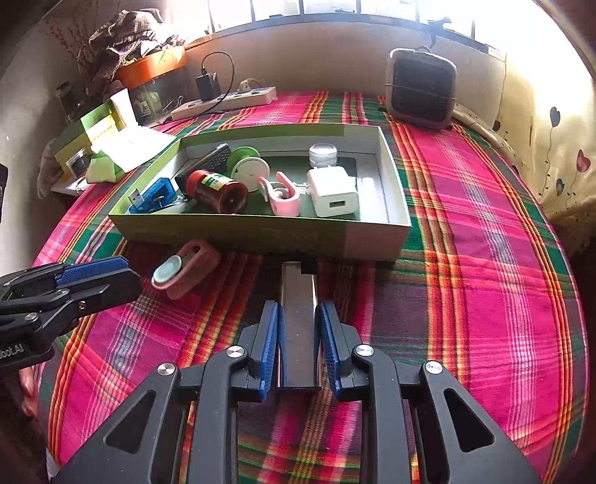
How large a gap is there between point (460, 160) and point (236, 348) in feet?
1.08

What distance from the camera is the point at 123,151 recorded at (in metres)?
0.27

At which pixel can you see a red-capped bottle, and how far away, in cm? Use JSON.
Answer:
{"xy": [218, 190], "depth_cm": 16.0}

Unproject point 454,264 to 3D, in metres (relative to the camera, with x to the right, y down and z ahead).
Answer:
(0.116, 0.011, 0.140)

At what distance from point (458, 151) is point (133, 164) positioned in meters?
0.49

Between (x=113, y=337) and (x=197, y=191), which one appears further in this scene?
(x=197, y=191)

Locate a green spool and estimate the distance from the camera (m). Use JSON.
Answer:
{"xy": [245, 165], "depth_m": 0.182}

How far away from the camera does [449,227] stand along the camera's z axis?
0.16 m

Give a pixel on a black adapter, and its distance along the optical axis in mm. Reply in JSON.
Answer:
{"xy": [208, 87], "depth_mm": 399}

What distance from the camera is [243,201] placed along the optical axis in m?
0.18

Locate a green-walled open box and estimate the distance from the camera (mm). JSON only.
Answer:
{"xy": [284, 238], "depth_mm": 143}

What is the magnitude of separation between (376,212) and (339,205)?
0.03m

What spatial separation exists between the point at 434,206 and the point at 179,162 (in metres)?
0.30

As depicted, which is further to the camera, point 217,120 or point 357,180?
point 217,120

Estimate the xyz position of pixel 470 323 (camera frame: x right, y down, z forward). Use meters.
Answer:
(0.112, 0.048, 0.111)

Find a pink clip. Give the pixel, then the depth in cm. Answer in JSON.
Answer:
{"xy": [284, 196], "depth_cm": 17.9}

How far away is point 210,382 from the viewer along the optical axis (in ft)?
0.20

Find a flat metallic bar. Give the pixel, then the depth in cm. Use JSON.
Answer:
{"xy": [298, 316], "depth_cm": 11.6}

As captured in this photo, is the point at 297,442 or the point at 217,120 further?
the point at 217,120

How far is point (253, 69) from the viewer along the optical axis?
484mm

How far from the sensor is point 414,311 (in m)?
0.12

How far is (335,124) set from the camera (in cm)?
21.3

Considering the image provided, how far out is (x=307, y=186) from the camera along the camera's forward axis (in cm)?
20.2
